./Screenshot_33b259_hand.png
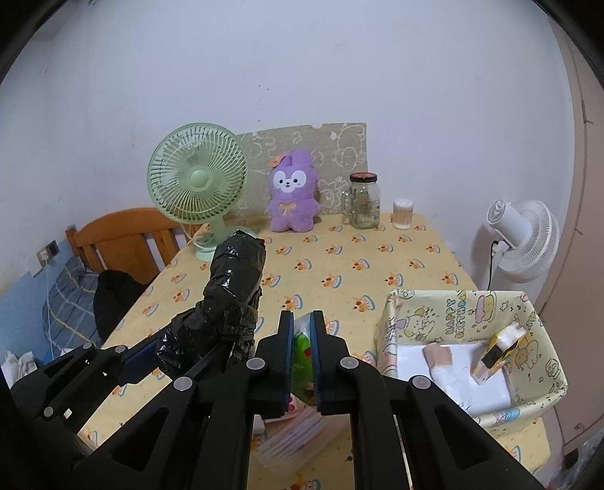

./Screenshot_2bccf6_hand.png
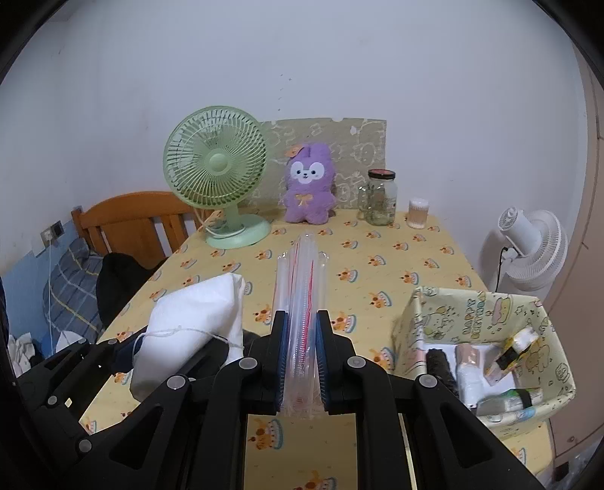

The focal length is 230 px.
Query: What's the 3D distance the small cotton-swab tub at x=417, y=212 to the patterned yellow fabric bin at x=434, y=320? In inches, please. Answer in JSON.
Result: {"value_in": 15.6}
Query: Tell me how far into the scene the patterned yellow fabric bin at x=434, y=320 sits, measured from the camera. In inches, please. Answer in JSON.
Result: {"value_in": 9.2}
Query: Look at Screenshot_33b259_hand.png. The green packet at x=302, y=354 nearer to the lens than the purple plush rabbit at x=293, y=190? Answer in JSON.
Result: {"value": true}
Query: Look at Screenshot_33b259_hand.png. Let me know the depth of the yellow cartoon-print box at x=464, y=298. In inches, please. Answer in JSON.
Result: {"value_in": 8.4}
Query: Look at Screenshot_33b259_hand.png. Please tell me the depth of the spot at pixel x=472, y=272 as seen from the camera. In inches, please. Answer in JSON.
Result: {"value_in": 30.3}
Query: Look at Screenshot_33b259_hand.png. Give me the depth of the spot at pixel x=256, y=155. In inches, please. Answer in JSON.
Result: {"value_in": 25.0}
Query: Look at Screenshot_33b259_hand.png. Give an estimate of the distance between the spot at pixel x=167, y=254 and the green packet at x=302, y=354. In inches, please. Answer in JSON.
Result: {"value_in": 34.7}
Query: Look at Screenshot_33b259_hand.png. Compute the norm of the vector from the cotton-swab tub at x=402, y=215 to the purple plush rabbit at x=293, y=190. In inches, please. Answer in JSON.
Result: {"value_in": 11.6}
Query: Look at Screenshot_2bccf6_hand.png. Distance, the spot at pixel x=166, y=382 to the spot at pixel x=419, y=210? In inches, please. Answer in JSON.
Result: {"value_in": 24.4}
